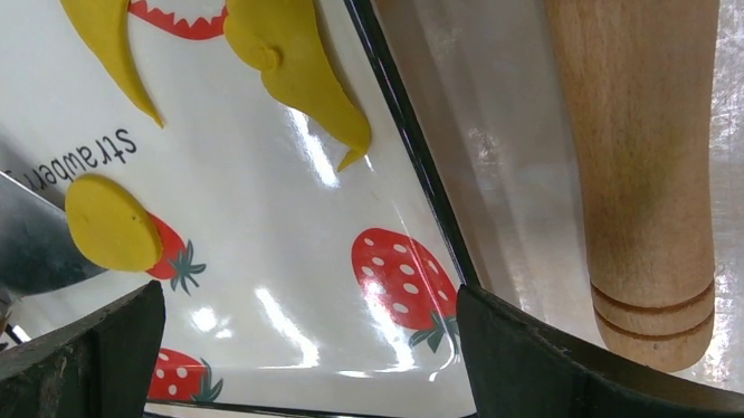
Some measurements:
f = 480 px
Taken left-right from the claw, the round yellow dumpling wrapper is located 99 mm left.
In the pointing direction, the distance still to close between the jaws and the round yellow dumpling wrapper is 71 mm.
